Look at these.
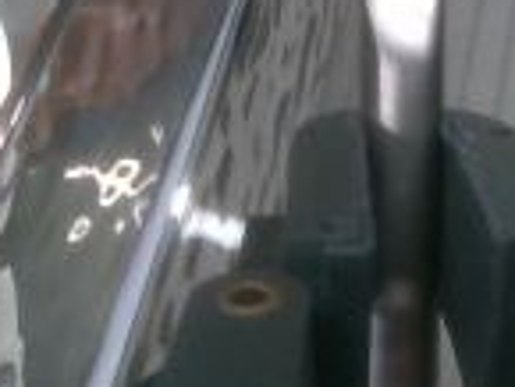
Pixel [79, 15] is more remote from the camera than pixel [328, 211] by 8.5 cm.
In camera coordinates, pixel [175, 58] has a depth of 20.5 cm.
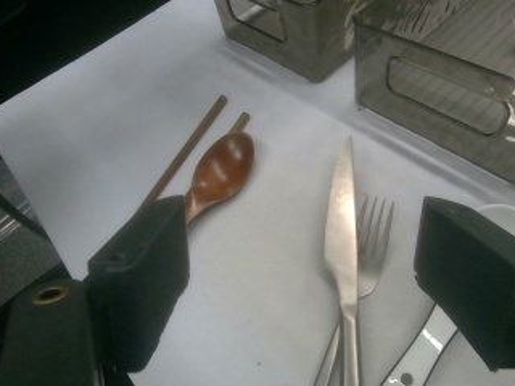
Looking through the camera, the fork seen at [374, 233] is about 23.3 cm away.
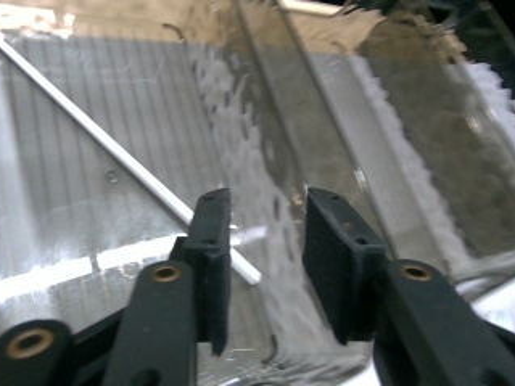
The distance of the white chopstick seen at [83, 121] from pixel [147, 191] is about 5.8 cm.
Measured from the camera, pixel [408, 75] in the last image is 32.6 cm away.
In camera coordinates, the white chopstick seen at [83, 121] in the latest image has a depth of 20.6 cm.
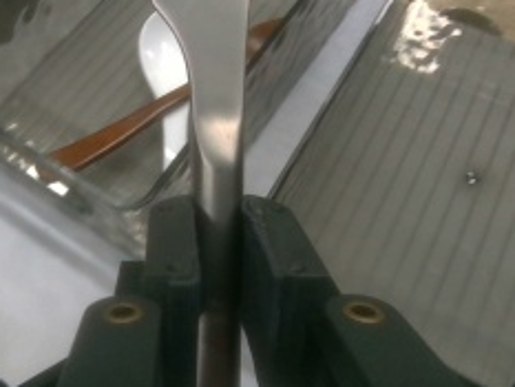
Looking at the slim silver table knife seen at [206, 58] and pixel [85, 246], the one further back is pixel [85, 246].
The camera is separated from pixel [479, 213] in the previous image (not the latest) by 28.5 cm.
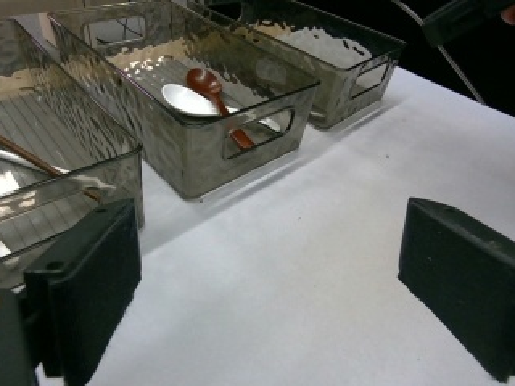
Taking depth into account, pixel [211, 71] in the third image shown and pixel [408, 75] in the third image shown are 19.2 cm apart.
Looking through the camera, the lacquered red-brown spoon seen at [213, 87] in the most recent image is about 40.4 cm away.
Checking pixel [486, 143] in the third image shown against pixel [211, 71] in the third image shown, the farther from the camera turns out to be pixel [486, 143] in the third image shown.
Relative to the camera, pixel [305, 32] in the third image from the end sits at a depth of 33.9 cm.
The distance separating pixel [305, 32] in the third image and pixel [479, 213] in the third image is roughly 22.1 cm.
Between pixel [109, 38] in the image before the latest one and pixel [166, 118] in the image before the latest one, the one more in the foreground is pixel [166, 118] in the image before the latest one.
